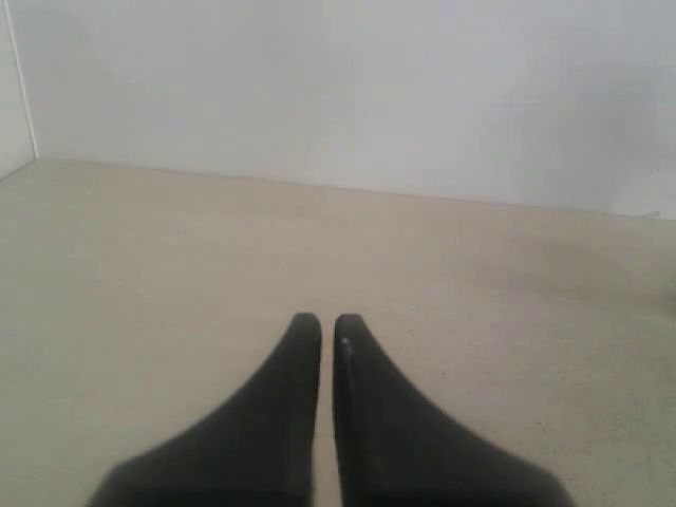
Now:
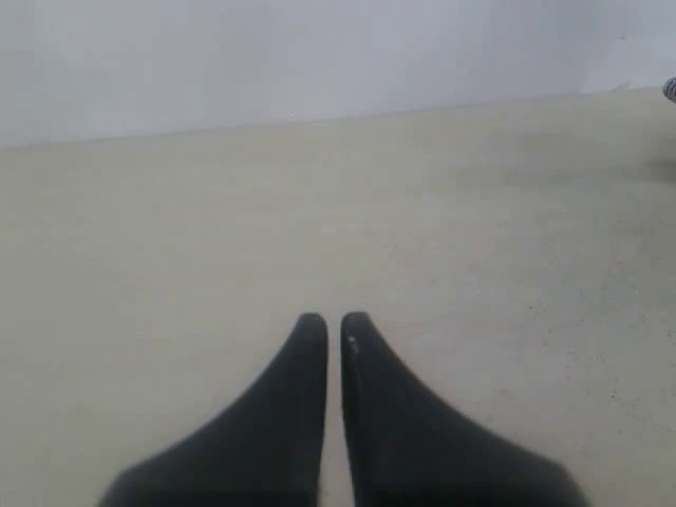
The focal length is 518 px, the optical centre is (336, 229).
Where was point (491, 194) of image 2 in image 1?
[511, 293]
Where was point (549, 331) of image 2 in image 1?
[557, 445]
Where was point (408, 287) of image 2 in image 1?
[419, 376]
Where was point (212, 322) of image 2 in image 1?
[222, 380]
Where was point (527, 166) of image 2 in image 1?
[548, 270]
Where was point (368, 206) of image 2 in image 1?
[388, 285]
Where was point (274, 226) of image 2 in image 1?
[294, 290]
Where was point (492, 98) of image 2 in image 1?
[520, 197]
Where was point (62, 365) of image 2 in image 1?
[70, 401]
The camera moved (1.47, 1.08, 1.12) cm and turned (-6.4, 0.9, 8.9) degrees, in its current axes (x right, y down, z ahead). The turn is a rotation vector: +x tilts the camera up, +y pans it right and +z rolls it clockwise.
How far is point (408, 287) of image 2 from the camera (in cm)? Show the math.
In image 1: (419, 376)
Lens distortion: small
With the camera's turn undone = (419, 376) rotated by (6.4, -0.9, -8.9) degrees = (426, 302)
Disparity in x = 426 − 408 = 18 px
Pixels from centre = 426 − 336 = 90 px
Depth = (focal length × move right − pixels from centre × move ahead) / disparity = (518 × 1.47 − 90 × 1.12) / 18 = (761.46 − 100.8) / 18 = 660.66 / 18 = 36.7 cm
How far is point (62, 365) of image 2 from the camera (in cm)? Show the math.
In image 1: (70, 401)
Lens distortion: small
With the camera's turn undone = (70, 401) rotated by (6.4, -0.9, -8.9) degrees = (94, 378)
Disparity in x = 94 − 62 = 32 px
Pixels from centre = 94 − 336 = -242 px
Depth = (focal length × move right − pixels from centre × move ahead) / disparity = (518 × 1.47 − (-242) × 1.12) / 32 = (761.46 − (-271.04)) / 32 = 1032.5 / 32 = 32.3 cm
